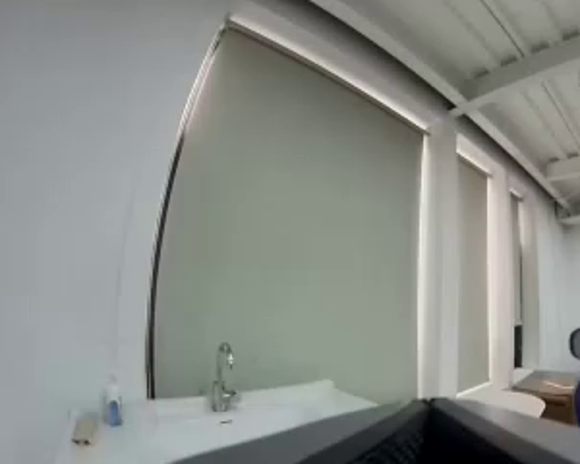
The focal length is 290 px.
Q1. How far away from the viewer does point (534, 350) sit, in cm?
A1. around 217.2 centimeters

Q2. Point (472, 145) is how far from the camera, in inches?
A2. around 82.5 inches

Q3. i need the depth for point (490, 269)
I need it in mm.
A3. around 2237 millimeters

